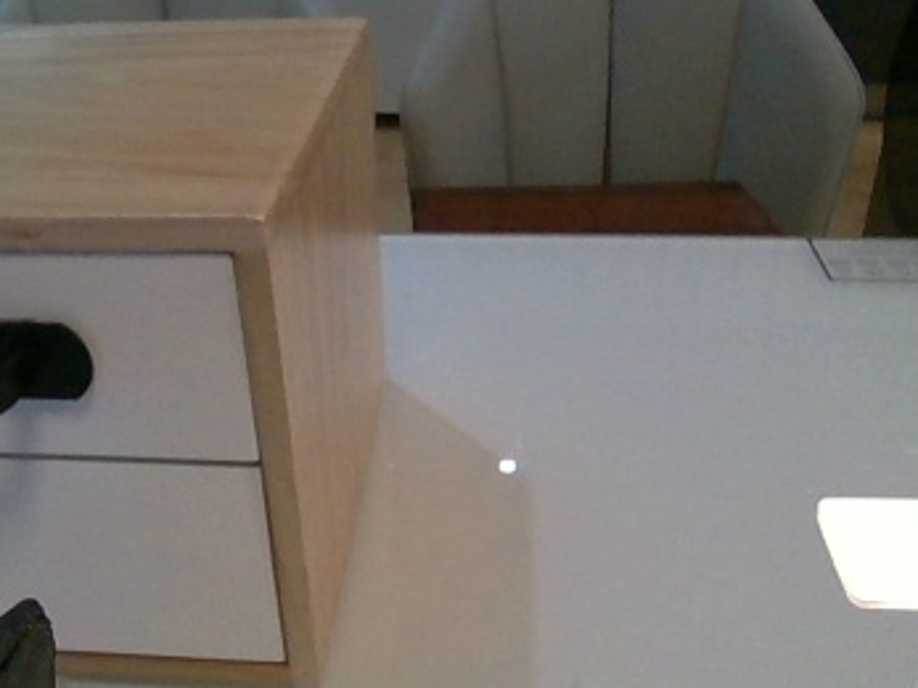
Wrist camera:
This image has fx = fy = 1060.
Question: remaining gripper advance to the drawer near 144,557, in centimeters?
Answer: 24.3 centimetres

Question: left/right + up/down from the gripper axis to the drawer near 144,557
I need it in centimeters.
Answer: Left: 10.7 centimetres / down: 18.0 centimetres

